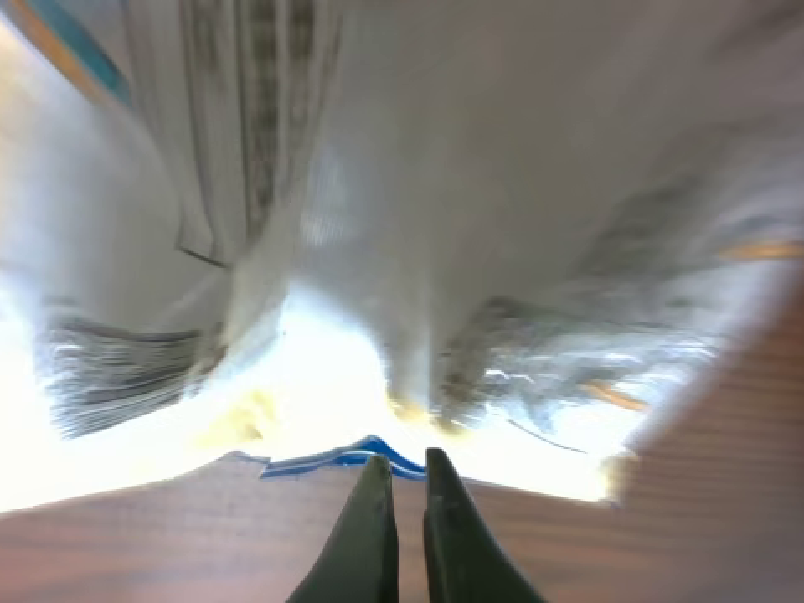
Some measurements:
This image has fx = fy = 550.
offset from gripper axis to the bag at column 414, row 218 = right: 0.4 centimetres, then up: 4.2 centimetres
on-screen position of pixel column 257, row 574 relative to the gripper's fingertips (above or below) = below
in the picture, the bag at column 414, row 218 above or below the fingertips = above
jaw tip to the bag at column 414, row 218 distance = 5.1 centimetres
